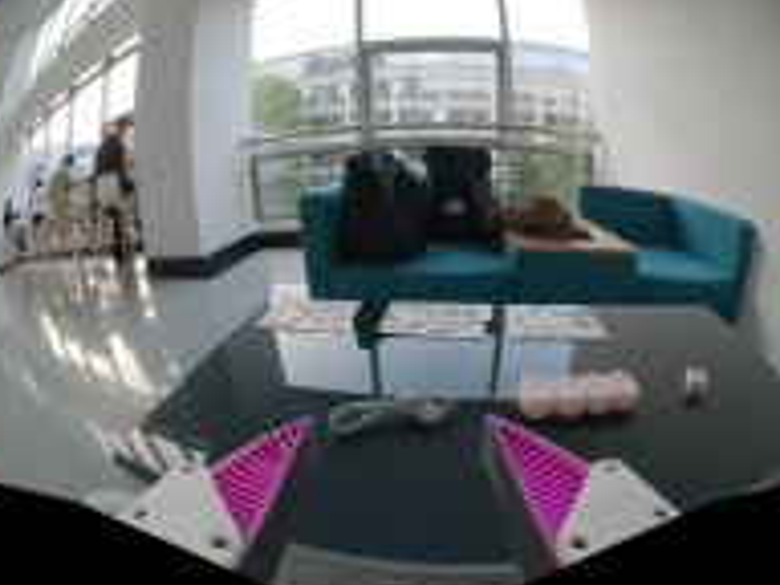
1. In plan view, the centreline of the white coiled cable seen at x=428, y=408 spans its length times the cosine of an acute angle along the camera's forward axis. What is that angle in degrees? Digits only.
85
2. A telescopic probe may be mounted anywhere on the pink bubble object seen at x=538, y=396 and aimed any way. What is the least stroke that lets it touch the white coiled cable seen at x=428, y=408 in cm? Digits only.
9
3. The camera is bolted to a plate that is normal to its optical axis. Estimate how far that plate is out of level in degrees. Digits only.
68
